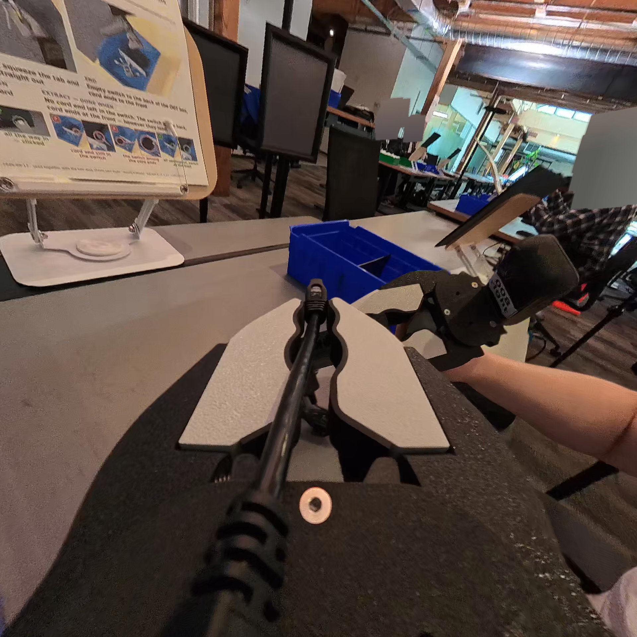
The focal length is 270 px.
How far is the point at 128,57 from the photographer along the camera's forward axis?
0.343m

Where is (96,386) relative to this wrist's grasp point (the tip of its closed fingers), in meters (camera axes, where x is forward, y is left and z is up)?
(0.136, 0.232, -0.079)

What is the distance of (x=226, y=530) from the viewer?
4.6 cm

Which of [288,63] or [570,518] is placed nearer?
[570,518]

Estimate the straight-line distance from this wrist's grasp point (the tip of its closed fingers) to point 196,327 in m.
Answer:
0.297

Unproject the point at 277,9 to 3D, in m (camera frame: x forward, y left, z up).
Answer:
(4.200, 0.644, 4.851)

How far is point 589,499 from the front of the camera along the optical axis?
120.2 centimetres

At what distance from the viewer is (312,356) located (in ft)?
0.334

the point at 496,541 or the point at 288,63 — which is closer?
the point at 496,541

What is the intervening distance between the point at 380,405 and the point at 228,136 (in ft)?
4.184

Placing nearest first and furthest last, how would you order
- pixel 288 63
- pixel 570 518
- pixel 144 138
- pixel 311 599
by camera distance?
1. pixel 311 599
2. pixel 144 138
3. pixel 570 518
4. pixel 288 63

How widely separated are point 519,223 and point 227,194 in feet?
9.372

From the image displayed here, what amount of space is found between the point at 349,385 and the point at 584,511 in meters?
1.754

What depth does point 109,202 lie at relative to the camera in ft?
7.344

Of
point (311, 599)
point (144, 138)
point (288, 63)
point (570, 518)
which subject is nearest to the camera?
point (311, 599)

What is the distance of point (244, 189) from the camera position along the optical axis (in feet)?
11.538

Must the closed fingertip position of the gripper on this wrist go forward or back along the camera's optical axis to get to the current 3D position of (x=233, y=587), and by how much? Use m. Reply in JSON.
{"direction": "back", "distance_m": 0.104}

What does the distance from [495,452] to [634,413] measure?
1.276ft

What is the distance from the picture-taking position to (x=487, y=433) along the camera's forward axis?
0.067 m

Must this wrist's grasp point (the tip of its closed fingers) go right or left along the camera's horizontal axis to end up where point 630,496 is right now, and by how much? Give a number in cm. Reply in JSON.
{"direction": "right", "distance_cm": 148.5}

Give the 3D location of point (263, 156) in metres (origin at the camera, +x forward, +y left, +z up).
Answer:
(3.540, 0.732, 2.147)

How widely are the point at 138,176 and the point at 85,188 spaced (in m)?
0.071

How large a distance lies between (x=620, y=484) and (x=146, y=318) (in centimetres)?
213.2

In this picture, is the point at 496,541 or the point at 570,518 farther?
the point at 570,518

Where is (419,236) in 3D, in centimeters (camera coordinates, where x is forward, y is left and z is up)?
(124.0, -47.0, 38.3)

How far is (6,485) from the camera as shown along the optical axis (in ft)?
0.667

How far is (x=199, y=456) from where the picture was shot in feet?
0.200
